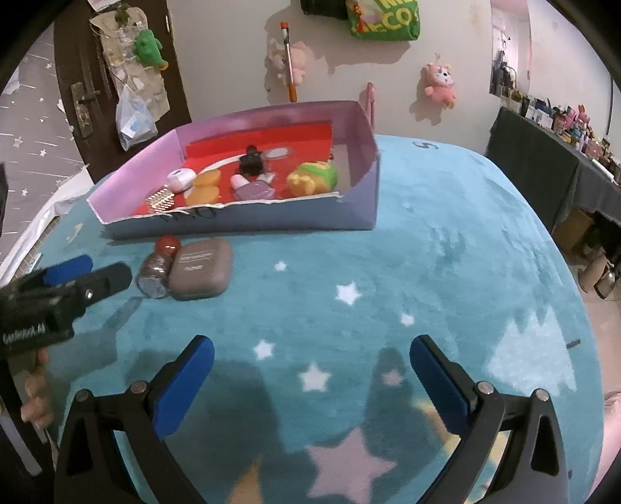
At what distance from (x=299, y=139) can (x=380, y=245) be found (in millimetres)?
233

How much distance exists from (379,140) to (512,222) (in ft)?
0.78

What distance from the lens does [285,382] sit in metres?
0.12

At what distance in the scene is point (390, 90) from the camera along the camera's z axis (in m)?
0.91

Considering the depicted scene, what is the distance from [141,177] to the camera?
0.864 feet

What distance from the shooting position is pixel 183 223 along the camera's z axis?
18.9 centimetres

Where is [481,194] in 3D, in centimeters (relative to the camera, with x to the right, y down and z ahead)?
(20.2, -8.9, 21.9)

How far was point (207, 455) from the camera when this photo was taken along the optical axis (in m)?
0.09

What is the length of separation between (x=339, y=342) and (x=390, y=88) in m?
1.29

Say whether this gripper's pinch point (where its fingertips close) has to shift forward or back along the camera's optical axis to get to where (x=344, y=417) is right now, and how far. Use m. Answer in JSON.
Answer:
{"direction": "back", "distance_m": 0.027}

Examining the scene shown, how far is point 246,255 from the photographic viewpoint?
183 millimetres

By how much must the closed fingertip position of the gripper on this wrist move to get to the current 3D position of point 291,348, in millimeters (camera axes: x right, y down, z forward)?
(-12, 9, 2)

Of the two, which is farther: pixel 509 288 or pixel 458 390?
pixel 509 288

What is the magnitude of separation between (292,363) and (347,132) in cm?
32.5

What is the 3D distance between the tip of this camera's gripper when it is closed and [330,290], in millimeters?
36

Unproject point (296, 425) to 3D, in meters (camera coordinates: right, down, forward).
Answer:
(-0.007, 0.079, 0.102)

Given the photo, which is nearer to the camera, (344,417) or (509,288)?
(344,417)

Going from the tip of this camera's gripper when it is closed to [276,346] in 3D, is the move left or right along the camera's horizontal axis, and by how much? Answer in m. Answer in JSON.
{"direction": "left", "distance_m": 0.021}

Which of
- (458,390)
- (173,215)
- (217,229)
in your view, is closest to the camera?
(458,390)

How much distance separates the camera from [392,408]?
10.2cm

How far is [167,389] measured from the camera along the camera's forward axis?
0.211ft

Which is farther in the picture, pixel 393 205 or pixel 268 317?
pixel 393 205

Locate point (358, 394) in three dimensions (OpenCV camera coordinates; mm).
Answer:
(24, 65, 110)

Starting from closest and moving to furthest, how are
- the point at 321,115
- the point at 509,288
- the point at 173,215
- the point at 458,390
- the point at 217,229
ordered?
the point at 458,390, the point at 509,288, the point at 173,215, the point at 217,229, the point at 321,115

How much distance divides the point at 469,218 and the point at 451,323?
123mm

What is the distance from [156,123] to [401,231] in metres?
1.32

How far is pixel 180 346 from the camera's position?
0.443 feet
